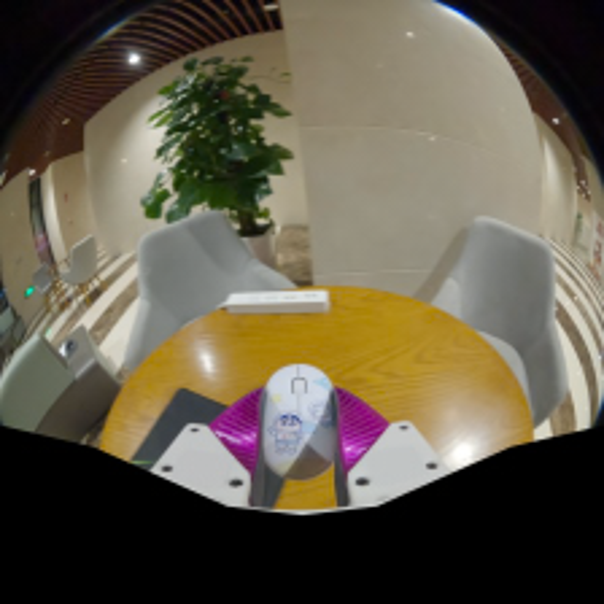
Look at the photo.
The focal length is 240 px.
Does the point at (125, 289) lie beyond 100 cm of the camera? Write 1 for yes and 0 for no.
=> 1
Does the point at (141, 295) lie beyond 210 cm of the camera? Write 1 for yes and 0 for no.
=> 0
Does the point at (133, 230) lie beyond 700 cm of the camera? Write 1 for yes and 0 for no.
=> 0
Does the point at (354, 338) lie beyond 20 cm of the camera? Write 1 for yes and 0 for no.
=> 1
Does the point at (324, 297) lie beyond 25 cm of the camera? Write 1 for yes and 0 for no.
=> 1
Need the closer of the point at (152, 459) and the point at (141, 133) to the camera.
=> The point at (152, 459)
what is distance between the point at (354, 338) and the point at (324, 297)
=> 12.1 cm
